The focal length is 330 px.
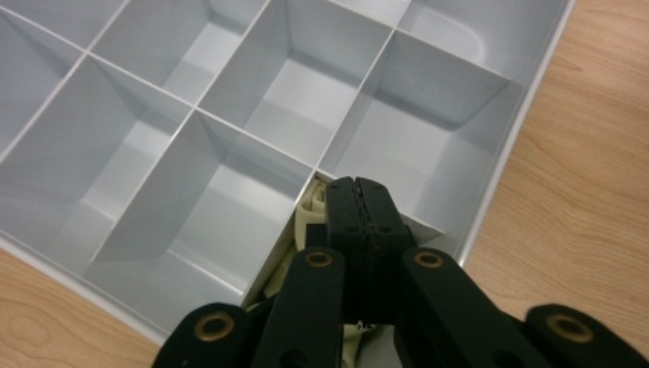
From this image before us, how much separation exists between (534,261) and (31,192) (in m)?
0.26

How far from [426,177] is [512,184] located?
5.1 cm

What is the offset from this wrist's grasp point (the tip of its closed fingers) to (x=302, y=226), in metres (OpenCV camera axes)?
(-0.017, 0.009, 0.010)

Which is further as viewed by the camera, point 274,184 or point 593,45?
point 593,45

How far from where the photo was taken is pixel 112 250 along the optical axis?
0.14 m

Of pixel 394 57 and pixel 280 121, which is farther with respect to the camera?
pixel 280 121

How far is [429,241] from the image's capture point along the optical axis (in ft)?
0.47

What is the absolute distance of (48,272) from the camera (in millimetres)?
108

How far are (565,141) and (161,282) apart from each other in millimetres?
236

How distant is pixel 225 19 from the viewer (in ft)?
0.72

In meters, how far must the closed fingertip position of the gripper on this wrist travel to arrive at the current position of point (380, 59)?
0.08

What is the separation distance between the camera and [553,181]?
19.3cm

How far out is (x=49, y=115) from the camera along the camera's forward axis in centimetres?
15.2

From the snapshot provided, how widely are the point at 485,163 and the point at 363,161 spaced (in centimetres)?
7.9

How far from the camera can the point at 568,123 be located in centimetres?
20.2

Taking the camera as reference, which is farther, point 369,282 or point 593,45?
point 593,45

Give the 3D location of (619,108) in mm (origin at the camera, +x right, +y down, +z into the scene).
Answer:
(183, -47, 204)

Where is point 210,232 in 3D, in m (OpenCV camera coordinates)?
(-0.064, 0.027, 0.187)

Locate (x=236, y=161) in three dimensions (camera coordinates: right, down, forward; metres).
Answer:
(-0.052, -0.013, 0.196)

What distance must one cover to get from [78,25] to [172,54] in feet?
0.20

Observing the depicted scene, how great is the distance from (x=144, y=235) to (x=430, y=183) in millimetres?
152

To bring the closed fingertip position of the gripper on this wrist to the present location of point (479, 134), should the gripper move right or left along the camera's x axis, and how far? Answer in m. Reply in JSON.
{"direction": "right", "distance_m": 0.064}

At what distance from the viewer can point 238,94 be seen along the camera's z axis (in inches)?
6.97

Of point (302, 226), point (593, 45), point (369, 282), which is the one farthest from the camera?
point (593, 45)

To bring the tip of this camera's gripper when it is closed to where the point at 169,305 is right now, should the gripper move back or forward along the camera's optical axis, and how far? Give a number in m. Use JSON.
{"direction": "forward", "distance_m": 0.019}

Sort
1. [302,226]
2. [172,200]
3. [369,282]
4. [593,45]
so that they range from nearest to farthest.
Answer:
1. [369,282]
2. [302,226]
3. [172,200]
4. [593,45]

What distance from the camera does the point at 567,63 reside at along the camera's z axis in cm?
21.3
